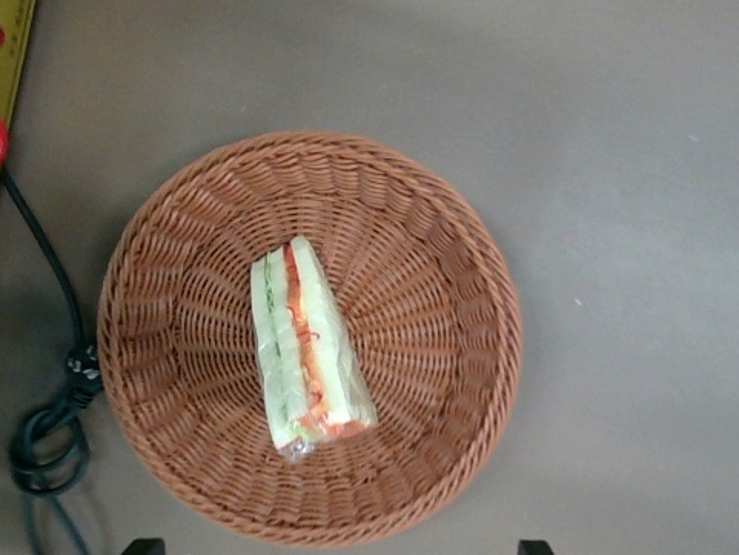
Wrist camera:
### Would the gripper's fingertips be past the round brown wicker basket seen at [464, 242] after a 400 mm push forward? Answer yes or no.
Yes.

### jaws left of the round brown wicker basket seen at [464, 242]? Answer yes or no.
Yes.

